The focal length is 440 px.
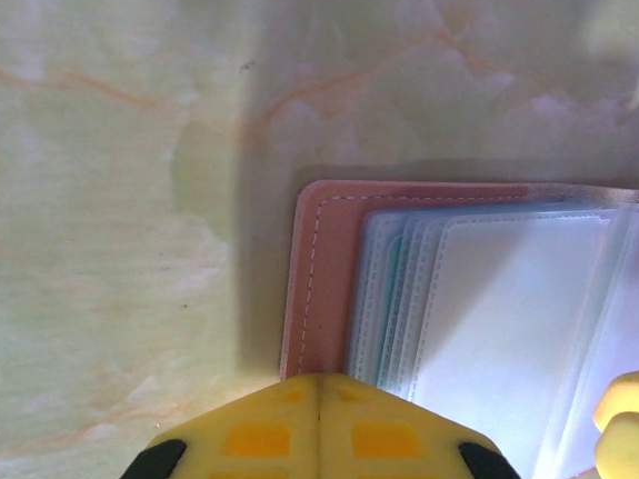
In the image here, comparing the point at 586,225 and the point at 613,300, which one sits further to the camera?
the point at 613,300

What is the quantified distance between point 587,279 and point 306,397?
8.5cm

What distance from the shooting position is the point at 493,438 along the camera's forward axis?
120 mm

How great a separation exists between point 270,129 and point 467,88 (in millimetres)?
45

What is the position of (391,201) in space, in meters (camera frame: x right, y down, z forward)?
(0.015, -0.008, 0.088)

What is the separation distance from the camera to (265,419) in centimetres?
7.1

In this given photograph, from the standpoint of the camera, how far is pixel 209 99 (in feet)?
0.22

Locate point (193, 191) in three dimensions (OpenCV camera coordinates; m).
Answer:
(-0.021, -0.008, 0.072)

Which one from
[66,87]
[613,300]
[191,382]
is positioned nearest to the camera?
[66,87]

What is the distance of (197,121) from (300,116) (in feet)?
0.06

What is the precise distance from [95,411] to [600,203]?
5.13 inches

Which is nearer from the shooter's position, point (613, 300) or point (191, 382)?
point (191, 382)

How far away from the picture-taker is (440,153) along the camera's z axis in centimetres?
9.4

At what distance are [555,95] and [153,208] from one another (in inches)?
3.73

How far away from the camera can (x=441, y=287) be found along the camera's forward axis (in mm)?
91

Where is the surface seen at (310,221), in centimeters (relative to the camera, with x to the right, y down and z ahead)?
(-0.2, -0.3, 8.1)

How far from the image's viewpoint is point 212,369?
8.5 cm

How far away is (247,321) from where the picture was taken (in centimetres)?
8.5

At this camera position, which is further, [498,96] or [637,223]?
[637,223]

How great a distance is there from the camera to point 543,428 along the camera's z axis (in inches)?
5.20

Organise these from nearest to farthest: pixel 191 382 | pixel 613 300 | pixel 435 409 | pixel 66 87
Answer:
1. pixel 66 87
2. pixel 191 382
3. pixel 435 409
4. pixel 613 300

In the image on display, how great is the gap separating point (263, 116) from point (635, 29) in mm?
102

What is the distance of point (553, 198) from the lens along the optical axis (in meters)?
0.12
